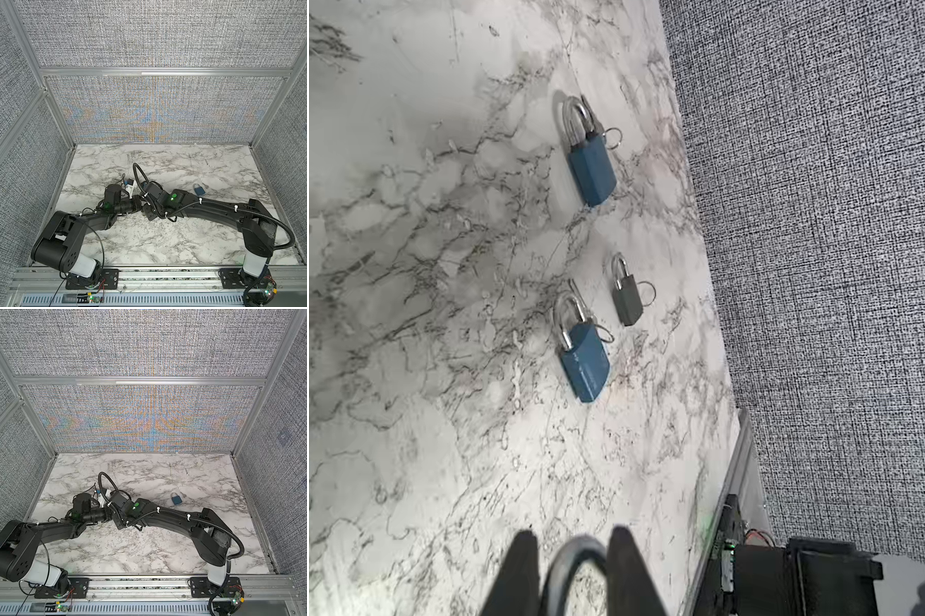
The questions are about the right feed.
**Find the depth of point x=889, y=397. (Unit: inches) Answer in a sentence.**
Seen from the camera, point x=889, y=397 lies at a depth of 28.2 in.

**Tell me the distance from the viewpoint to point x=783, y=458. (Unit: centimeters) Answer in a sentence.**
From the viewpoint of this photo, point x=783, y=458 is 78.5 cm away.

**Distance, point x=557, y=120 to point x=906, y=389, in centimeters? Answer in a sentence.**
Point x=557, y=120 and point x=906, y=389 sit about 62.3 cm from each other.

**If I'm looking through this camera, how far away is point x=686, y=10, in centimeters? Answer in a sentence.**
Seen from the camera, point x=686, y=10 lies at a depth of 69.9 cm.

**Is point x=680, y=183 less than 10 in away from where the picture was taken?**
no

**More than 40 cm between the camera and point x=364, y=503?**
no

